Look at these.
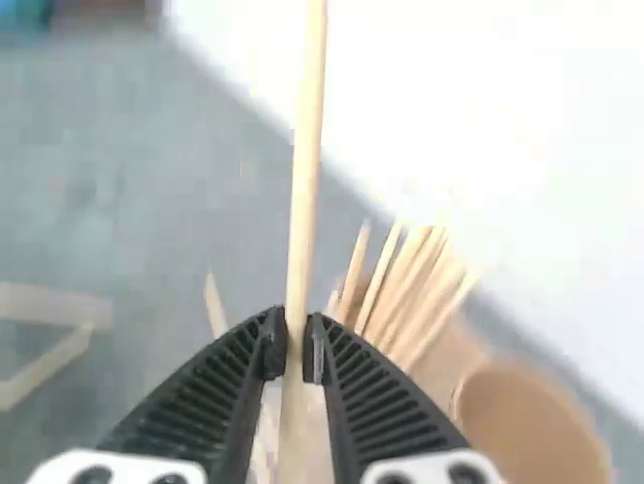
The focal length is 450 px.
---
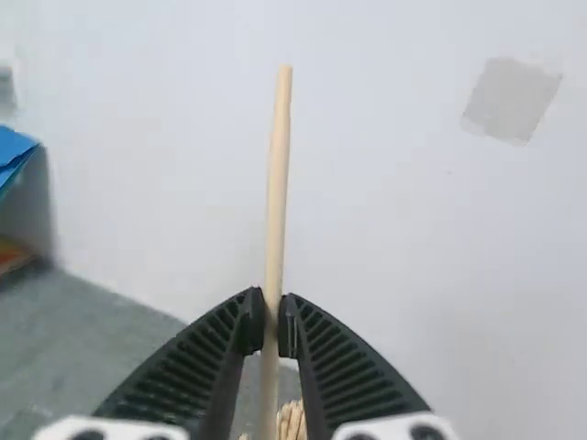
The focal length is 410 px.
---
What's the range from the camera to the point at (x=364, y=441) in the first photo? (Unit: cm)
Roughly 8.4 cm from the viewpoint.
